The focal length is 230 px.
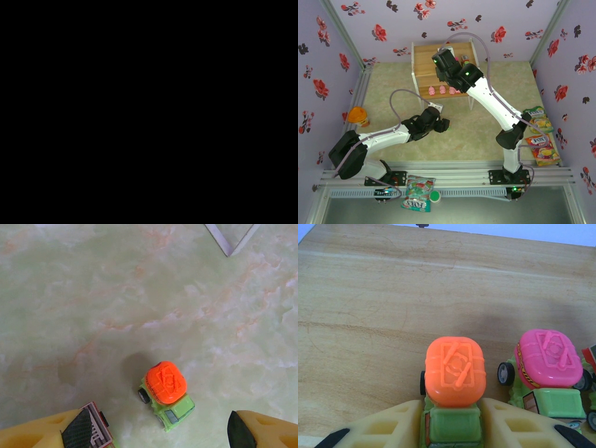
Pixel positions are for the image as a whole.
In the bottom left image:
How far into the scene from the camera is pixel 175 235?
25.3 centimetres

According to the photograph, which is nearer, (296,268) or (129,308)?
(129,308)

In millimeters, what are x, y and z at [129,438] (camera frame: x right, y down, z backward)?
(-15, 80, -180)

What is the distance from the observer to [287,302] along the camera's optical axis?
0.250 metres

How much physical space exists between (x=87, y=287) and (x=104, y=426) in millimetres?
127

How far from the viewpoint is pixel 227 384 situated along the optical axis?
207 millimetres

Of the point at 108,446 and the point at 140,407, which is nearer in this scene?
the point at 108,446

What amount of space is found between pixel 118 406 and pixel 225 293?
0.157 metres

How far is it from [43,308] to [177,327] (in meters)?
0.121

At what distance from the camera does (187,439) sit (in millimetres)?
186

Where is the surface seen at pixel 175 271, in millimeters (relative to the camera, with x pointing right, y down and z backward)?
(28, -67, -238)

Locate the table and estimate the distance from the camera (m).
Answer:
(88, 283), 0.217 m

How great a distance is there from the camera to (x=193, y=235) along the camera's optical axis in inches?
10.15

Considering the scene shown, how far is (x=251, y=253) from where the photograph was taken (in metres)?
0.264

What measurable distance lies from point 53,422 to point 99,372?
11.4 cm

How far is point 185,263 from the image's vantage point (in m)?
0.243

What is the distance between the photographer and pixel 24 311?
0.199 meters

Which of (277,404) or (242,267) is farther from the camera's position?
(242,267)
